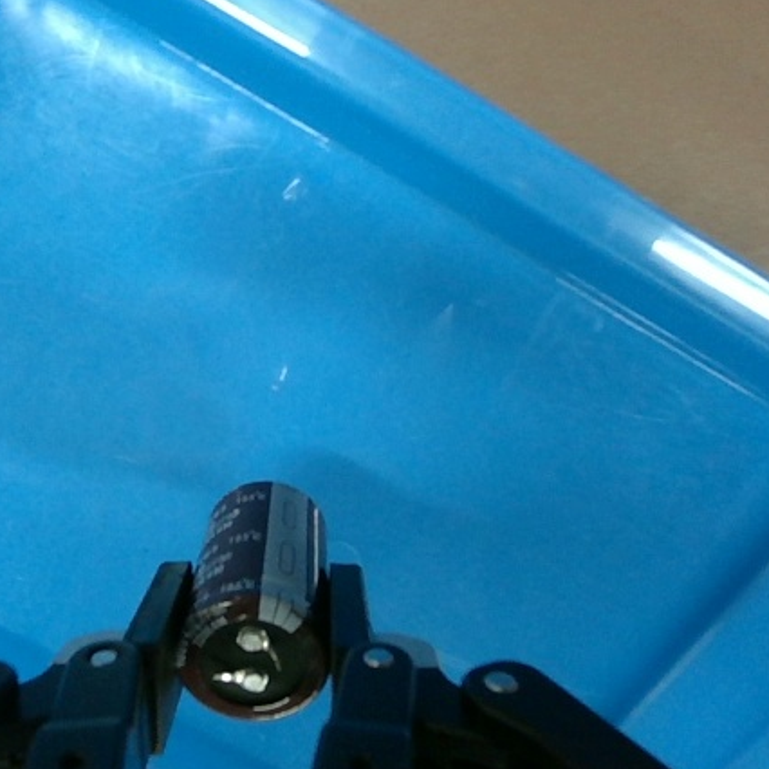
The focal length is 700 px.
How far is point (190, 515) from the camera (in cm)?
21.9
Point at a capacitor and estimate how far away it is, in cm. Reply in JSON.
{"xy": [253, 654], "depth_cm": 13.1}
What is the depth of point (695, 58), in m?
0.173
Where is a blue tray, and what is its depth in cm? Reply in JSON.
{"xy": [105, 235], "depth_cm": 19.4}
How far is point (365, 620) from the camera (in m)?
0.135
